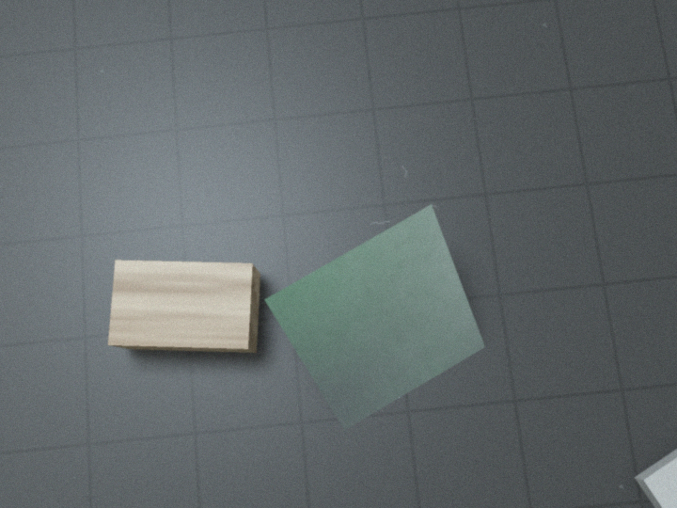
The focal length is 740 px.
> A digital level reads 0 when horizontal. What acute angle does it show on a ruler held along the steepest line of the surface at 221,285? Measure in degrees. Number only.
0
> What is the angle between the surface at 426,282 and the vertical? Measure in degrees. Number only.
44
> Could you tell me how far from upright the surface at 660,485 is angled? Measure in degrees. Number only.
90
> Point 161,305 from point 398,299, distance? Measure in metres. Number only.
0.091
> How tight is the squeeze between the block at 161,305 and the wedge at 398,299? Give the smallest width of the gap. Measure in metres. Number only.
0.009
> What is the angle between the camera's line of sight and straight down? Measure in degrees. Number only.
11
